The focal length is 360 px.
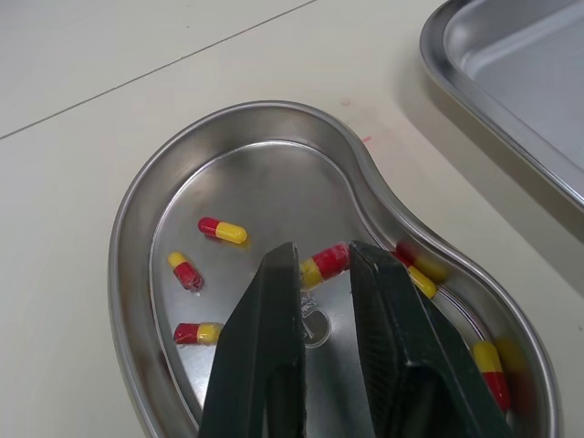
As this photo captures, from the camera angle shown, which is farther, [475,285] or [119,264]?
[119,264]

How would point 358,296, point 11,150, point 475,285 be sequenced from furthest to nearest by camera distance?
point 11,150 → point 475,285 → point 358,296

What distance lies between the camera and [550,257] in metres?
0.135

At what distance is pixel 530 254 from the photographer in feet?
0.450

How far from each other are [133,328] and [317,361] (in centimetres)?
6.7

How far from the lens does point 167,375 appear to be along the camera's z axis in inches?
5.02

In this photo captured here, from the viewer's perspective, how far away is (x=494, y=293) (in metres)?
0.112

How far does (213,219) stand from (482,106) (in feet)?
0.400

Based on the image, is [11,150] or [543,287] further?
[11,150]

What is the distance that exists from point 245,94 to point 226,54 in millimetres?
44

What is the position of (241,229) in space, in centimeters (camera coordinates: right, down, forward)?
(-2.3, 0.5, 15.2)

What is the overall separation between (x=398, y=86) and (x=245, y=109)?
84mm

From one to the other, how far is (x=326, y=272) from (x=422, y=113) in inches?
4.14

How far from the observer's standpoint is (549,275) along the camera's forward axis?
132 millimetres

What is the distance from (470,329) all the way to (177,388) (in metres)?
0.104

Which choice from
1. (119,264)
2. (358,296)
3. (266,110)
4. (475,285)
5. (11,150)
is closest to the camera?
(358,296)

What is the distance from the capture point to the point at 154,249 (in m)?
0.159

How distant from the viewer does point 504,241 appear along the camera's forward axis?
14.2 centimetres

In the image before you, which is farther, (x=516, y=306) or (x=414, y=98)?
(x=414, y=98)

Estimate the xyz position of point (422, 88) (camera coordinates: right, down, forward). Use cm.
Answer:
(6.6, -6.8, 18.8)

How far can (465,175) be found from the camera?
159 mm

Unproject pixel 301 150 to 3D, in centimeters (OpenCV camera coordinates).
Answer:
(0.3, -3.3, 17.2)

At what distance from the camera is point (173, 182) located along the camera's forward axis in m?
0.170
